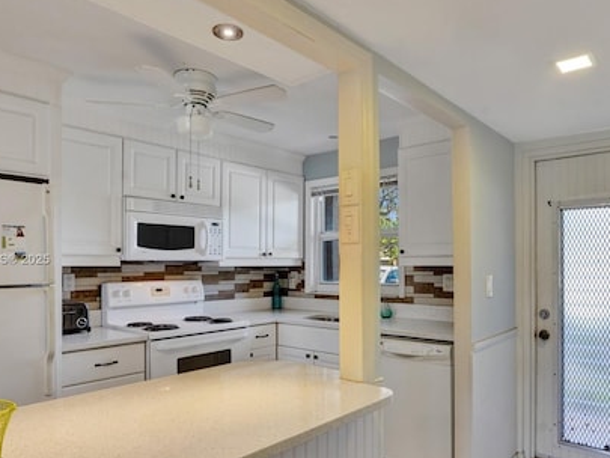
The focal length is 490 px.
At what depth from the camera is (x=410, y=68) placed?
213 centimetres

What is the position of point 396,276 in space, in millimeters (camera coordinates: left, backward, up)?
(-718, -3745, -372)

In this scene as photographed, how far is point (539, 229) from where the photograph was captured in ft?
10.5

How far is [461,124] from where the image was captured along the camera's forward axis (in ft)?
8.74

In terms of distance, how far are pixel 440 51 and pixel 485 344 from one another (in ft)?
5.53

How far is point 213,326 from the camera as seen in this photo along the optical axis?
3.35 m

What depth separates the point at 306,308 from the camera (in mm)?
4374

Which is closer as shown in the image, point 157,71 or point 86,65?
point 157,71

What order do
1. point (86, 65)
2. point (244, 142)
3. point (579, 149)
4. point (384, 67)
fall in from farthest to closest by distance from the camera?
point (244, 142) > point (579, 149) > point (86, 65) > point (384, 67)

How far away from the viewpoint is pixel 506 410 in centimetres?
304

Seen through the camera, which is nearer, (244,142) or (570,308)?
(570,308)

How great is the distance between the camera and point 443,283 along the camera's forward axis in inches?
136

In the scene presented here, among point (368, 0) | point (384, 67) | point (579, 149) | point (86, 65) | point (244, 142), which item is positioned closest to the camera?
point (368, 0)

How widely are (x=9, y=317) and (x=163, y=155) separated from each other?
1.54 meters

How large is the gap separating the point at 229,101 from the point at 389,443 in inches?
91.1

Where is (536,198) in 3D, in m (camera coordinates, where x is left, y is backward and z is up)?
(-1.57, -3.22, 0.21)

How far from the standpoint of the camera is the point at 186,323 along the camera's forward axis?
138 inches

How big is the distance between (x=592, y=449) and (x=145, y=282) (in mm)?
3228

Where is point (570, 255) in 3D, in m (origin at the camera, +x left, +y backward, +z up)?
(-1.73, -3.07, -0.17)

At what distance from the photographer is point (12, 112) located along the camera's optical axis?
242 cm

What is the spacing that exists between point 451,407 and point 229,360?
5.04 feet

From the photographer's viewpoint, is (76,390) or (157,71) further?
(76,390)

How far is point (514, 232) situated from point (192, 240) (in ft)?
7.44
